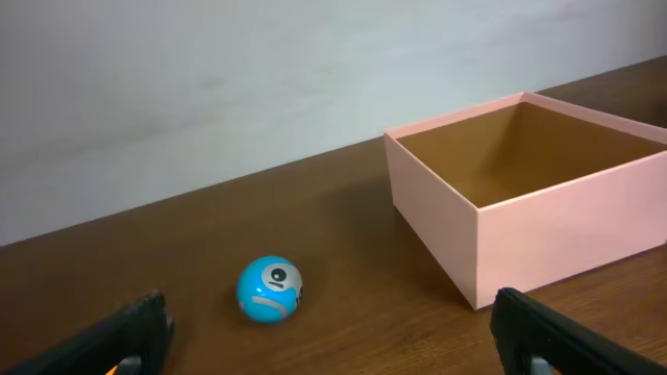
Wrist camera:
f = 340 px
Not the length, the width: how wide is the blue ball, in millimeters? around 56 mm
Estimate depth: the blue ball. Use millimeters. around 287 mm
